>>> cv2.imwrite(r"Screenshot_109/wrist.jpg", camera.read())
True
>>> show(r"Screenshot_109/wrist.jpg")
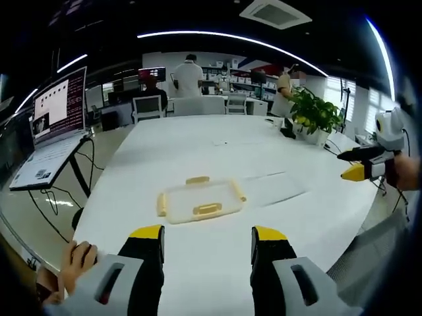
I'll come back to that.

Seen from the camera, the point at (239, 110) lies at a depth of 305 centimeters.
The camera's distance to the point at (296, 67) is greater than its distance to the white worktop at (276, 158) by 72 centimeters.
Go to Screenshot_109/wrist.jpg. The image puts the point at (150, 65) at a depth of 401 centimeters.
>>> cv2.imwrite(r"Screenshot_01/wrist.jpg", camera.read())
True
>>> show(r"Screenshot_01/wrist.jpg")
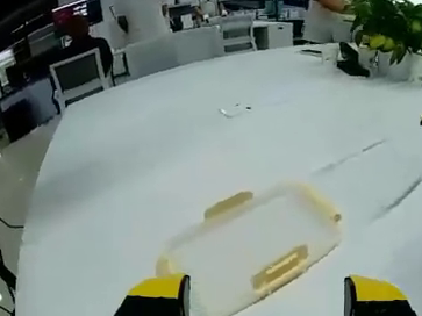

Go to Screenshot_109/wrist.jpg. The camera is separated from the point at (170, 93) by 252 centimeters.
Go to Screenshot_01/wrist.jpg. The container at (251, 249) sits 24 centimeters from the camera.
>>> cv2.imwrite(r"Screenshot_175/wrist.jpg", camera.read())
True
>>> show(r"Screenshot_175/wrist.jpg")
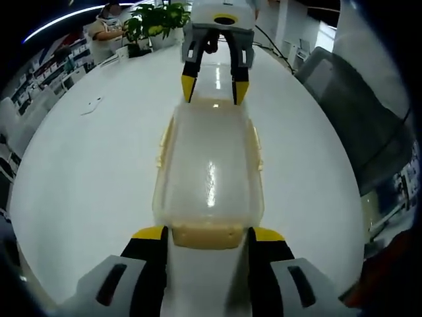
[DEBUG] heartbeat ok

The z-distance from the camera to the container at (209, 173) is 14 centimeters.
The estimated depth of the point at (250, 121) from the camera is 19 centimeters.
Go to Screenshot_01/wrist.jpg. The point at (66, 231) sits 31 centimeters from the camera.
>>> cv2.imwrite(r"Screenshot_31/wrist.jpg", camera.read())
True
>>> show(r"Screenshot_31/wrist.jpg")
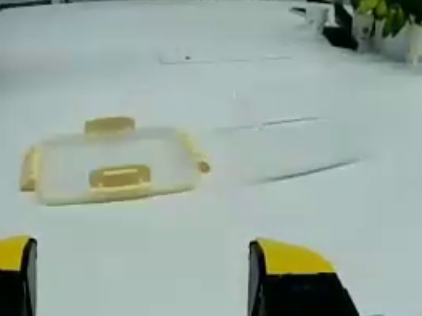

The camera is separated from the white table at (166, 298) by 25 centimeters.
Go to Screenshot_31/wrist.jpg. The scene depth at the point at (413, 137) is 48 centimeters.
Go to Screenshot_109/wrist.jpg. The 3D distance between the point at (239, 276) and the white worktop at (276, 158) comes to 46 centimeters.
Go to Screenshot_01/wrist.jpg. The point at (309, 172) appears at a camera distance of 32 centimeters.
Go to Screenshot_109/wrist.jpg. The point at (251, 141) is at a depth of 64 centimeters.
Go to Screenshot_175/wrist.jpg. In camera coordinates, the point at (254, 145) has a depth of 17 centimeters.
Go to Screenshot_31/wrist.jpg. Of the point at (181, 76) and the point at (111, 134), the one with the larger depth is the point at (181, 76).
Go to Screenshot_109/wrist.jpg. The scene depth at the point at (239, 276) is 17 centimeters.
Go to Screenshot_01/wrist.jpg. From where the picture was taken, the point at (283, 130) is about 43 centimeters away.
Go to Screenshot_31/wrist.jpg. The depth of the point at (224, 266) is 28 centimeters.
